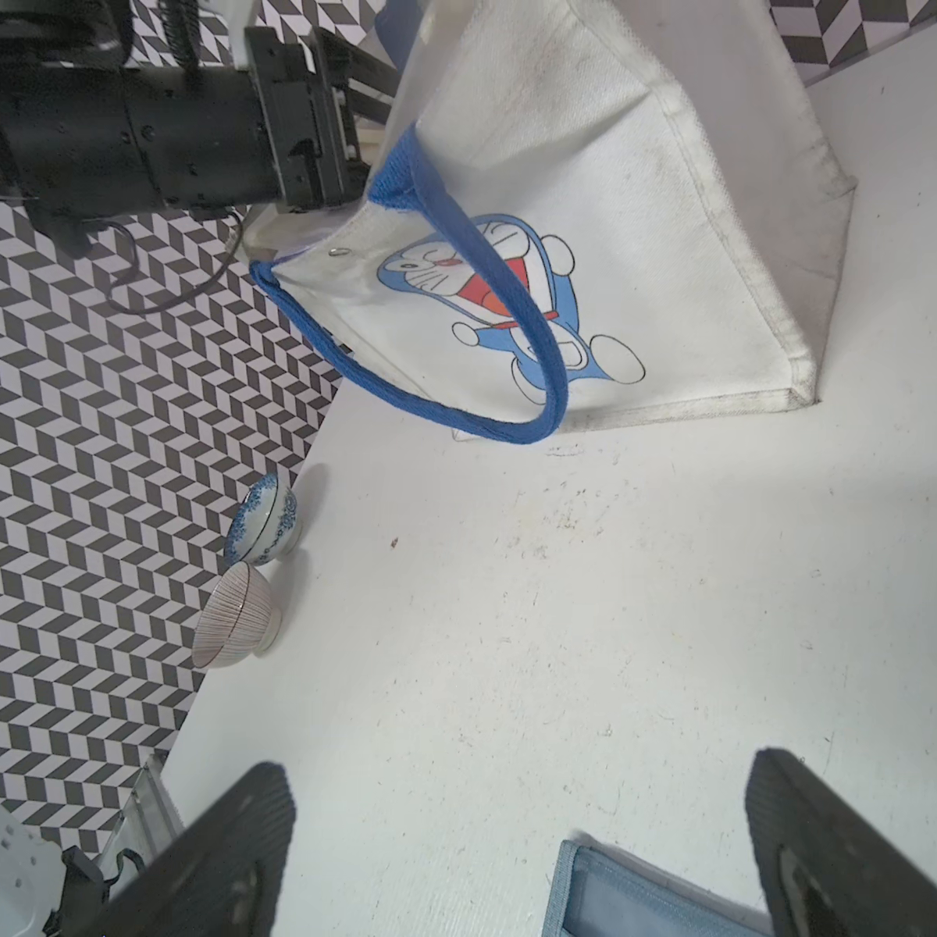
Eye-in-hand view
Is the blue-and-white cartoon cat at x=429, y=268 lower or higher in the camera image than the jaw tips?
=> Higher.
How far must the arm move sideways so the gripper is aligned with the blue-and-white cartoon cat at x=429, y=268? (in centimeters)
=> Left 3.8 centimeters.
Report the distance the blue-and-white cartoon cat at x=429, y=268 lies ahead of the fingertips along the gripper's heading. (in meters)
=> 0.250 meters.
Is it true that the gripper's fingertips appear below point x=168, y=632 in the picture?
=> Yes.
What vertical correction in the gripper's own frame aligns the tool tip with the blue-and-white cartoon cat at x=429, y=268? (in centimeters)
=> Up 6.1 centimeters.
